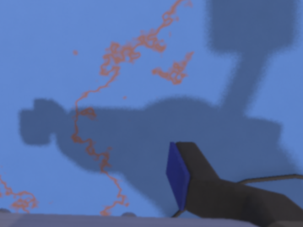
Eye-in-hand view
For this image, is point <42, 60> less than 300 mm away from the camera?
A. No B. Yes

B

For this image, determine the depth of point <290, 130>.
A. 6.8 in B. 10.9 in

B

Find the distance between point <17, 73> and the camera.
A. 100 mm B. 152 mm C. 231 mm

C

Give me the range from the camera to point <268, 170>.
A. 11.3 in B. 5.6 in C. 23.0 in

A

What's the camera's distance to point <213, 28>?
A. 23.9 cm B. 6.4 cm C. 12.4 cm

A

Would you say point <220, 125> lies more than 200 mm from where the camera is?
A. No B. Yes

B

